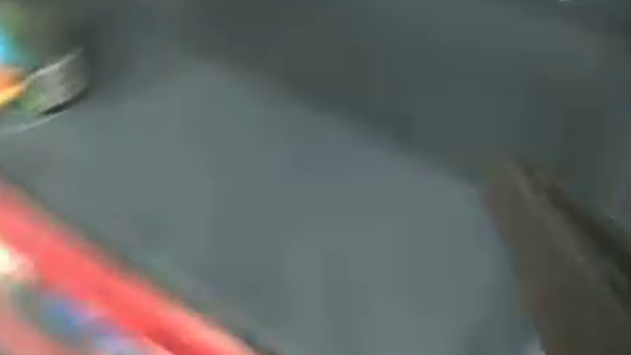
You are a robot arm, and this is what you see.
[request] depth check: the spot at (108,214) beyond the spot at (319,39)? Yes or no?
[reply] no
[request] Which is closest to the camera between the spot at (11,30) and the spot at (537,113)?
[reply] the spot at (11,30)
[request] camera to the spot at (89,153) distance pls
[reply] 378 millimeters
